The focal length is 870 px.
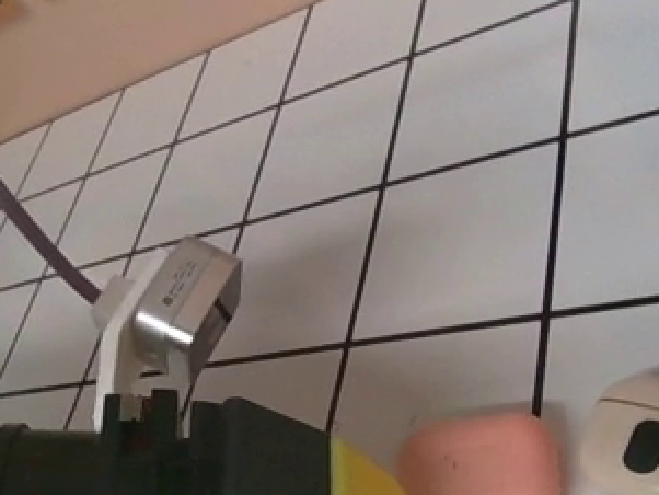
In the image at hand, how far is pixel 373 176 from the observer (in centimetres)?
48.6

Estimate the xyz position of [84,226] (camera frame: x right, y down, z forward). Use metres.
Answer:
(-0.185, -0.015, 0.648)

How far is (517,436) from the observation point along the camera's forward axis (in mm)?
310

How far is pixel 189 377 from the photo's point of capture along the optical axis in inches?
12.20

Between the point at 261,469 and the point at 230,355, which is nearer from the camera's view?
the point at 261,469

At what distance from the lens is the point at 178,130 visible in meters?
0.650

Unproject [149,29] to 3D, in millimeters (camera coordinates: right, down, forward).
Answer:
(-143, -171, 699)

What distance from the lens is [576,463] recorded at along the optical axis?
1.035 ft

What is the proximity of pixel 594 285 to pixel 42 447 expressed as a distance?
22.7cm

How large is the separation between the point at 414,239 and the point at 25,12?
1.436 feet

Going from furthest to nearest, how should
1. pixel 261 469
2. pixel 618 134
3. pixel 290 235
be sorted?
pixel 290 235, pixel 618 134, pixel 261 469

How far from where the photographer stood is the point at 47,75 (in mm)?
765

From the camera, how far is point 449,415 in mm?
361

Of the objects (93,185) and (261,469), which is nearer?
(261,469)

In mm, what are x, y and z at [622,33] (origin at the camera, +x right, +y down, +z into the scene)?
(142, -103, 440)

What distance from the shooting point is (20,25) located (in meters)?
0.723

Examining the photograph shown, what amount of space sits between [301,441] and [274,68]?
0.400 meters

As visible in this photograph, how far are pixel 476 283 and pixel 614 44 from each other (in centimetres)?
14.2

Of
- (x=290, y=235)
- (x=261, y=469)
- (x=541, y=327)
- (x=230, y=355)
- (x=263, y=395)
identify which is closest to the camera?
(x=261, y=469)

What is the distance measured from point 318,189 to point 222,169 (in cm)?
10.1

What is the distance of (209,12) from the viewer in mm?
672

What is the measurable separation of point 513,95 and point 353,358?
161mm

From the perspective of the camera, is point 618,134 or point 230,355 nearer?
point 618,134
